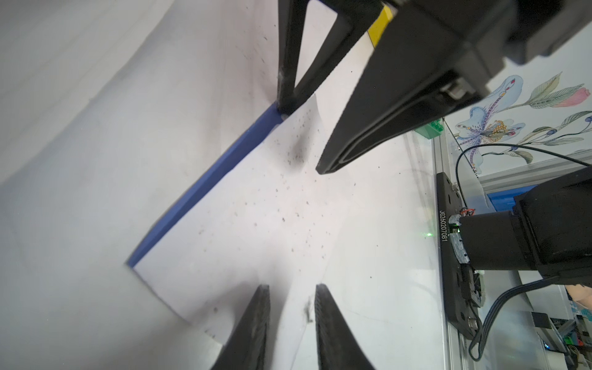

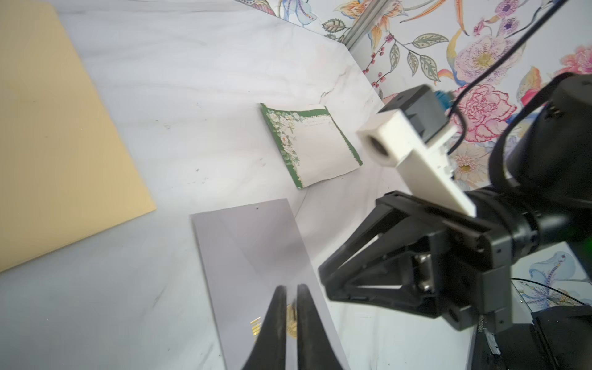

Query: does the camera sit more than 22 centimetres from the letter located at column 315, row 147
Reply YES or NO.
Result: YES
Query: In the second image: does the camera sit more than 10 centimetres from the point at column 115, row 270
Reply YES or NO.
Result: YES
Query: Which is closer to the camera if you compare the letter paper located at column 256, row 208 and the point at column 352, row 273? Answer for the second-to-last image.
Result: the letter paper located at column 256, row 208
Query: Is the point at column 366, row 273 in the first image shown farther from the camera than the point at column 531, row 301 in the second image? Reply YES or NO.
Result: NO
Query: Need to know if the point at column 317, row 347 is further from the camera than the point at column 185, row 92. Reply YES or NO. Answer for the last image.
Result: NO
